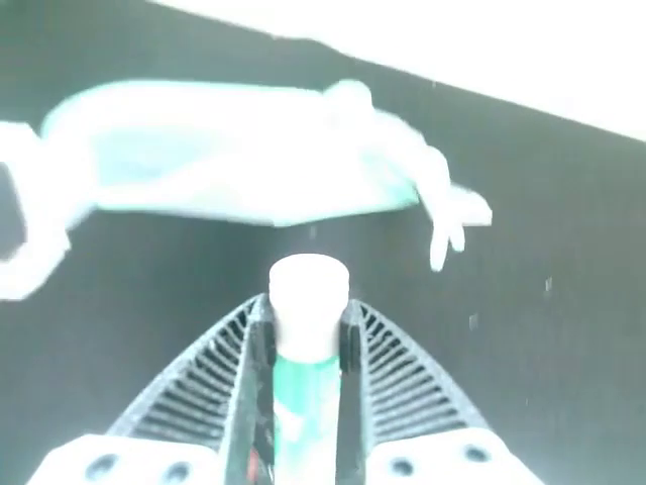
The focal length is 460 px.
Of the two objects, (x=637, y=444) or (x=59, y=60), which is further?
(x=59, y=60)

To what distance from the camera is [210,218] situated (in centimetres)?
41.5

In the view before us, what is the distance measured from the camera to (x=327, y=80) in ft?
1.557

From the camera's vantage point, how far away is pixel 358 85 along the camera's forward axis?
46.6cm

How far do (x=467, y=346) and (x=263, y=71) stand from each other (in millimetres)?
347

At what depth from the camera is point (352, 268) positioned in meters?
0.373

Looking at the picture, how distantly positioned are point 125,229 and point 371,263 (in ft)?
0.748

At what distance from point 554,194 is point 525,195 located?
2.3cm

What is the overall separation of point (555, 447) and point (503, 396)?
0.138ft

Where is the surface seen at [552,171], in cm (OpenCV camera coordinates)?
(19.7, -5.5, 39.1)

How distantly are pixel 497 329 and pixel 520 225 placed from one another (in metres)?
0.091

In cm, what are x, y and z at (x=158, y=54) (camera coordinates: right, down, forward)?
(-18.6, -20.9, 52.9)

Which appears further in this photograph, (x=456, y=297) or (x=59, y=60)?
(x=59, y=60)

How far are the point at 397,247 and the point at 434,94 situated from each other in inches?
6.66

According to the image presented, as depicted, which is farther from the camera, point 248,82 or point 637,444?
point 248,82

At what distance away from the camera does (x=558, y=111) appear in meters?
0.419

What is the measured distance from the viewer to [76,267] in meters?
0.410

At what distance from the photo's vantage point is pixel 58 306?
0.393m

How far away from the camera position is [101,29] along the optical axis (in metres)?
0.565

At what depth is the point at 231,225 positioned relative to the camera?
0.408m

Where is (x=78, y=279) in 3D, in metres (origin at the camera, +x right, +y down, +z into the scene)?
(-0.213, 0.038, 0.404)
